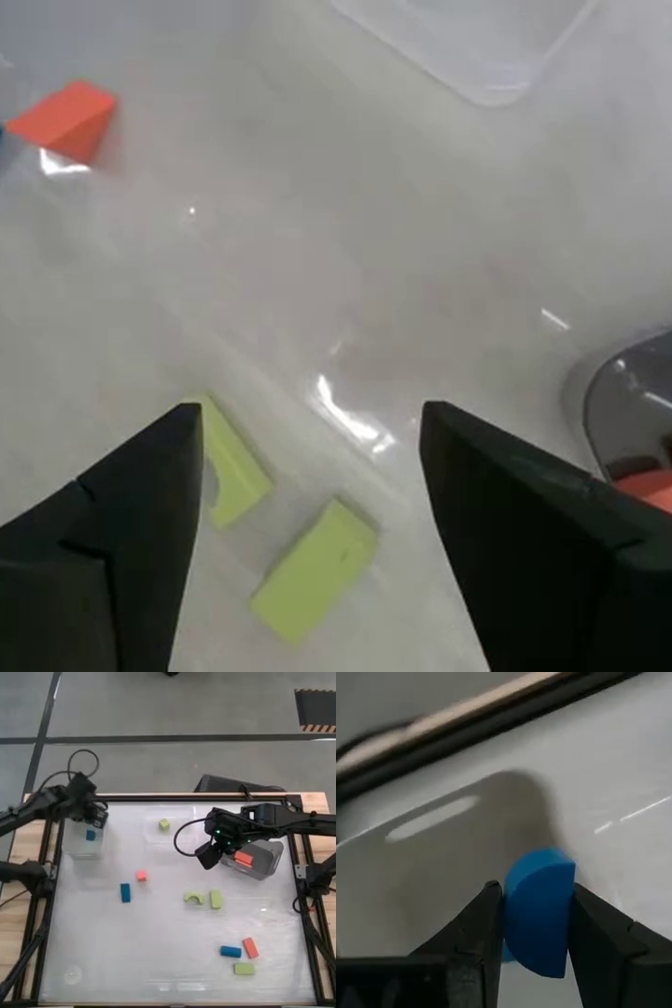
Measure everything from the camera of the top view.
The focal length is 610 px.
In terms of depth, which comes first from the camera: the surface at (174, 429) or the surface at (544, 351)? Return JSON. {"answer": "surface at (174, 429)"}
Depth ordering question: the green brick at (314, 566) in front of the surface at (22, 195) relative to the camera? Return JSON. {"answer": true}
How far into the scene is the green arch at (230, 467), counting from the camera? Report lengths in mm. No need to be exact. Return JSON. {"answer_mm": 286}
